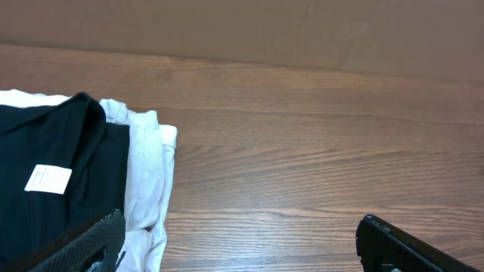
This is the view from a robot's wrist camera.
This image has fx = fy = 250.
Q: Give the horizontal offset in the image from the fingertips to the small pale tag near [49, 177]. (Unit: inches) Just the number. Positive means right.
A: -7.6
Q: how far ahead along the gripper direction is the small pale tag near [49, 177]
(Unit: inches) Just the number.
A: 5.1
